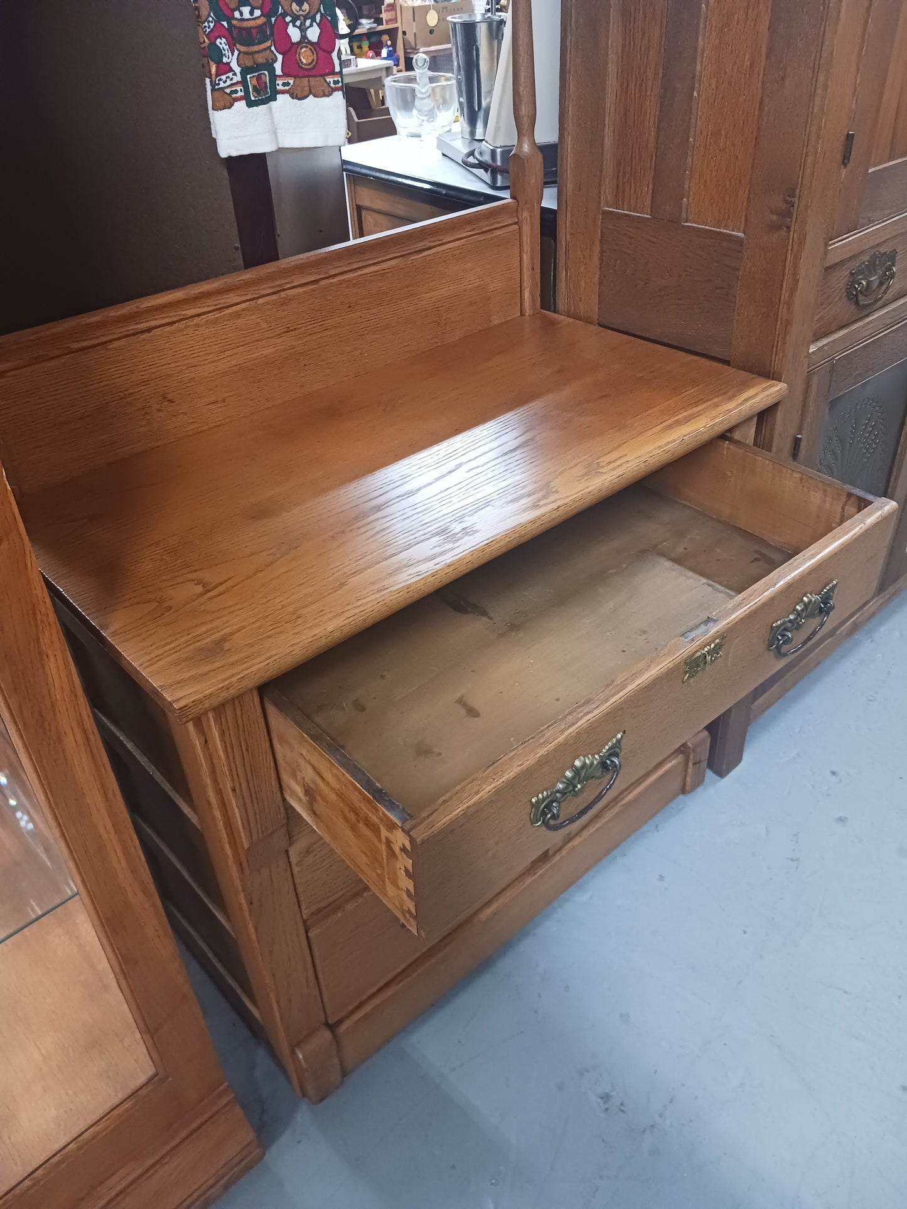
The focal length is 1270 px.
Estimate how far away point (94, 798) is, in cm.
102.7
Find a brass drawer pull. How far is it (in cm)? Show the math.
Location: (576, 786)
Edges: (533, 826), (623, 738)
Size in pixels = sqrt((623 - 533)^2 + (826 - 738)^2) = 126 px
Actual size: about 10.5 cm
Distance from the camera = focal length * actual size / size in pixels = 1270 * 10.5 / 126 = 105.8 cm
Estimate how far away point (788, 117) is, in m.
1.252
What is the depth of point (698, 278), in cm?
141.7
